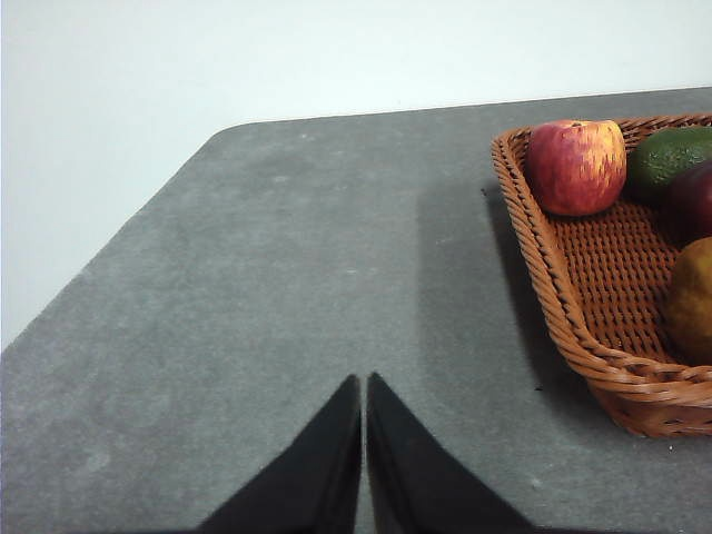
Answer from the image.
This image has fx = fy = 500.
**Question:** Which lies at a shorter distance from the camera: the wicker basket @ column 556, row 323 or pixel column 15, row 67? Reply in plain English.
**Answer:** The wicker basket @ column 556, row 323 is nearer.

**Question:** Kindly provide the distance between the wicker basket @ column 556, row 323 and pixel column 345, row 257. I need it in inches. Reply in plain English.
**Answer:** I get 7.7 inches.

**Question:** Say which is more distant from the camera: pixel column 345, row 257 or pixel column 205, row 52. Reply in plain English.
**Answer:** Pixel column 205, row 52, it's more distant.

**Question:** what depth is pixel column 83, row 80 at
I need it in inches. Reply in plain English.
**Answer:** Depth: 28.4 inches.

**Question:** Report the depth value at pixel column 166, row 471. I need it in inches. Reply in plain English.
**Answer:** 9.6 inches.

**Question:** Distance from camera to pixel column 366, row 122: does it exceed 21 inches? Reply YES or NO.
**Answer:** YES.

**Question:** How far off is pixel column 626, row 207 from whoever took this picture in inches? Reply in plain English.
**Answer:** Pixel column 626, row 207 sits about 15.3 inches away.

